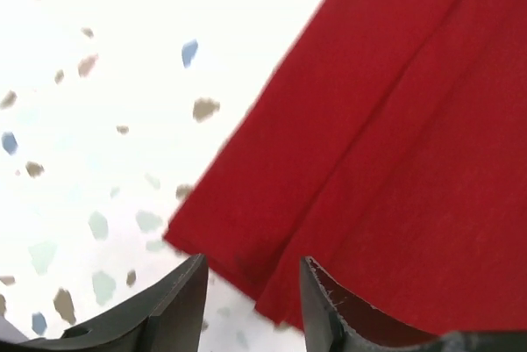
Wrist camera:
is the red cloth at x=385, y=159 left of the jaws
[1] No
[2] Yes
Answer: [1]
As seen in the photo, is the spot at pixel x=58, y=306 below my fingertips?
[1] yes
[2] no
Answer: [1]
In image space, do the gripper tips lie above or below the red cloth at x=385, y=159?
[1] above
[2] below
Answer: [2]
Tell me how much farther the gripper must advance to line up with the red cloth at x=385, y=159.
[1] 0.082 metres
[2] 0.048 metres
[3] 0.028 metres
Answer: [1]
